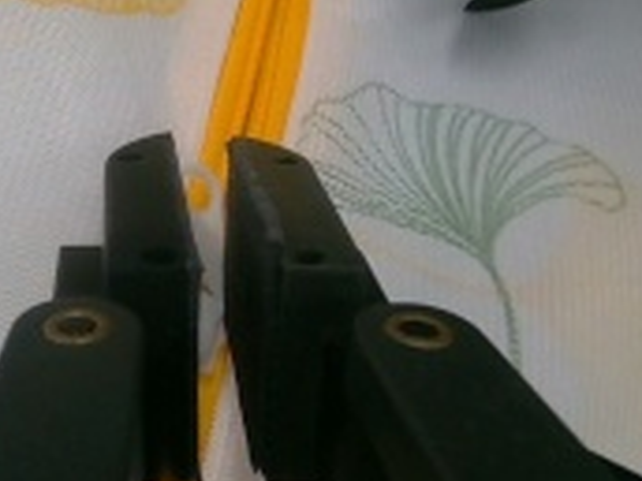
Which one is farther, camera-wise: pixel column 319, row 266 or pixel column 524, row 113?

Pixel column 524, row 113, by depth.

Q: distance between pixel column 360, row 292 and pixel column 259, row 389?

0.6 inches

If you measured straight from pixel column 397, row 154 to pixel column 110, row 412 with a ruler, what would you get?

About 3.8 inches.

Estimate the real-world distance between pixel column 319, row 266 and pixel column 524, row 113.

About 3.4 inches, straight-line.

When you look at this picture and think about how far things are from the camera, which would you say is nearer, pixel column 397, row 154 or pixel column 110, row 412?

Should be pixel column 110, row 412.

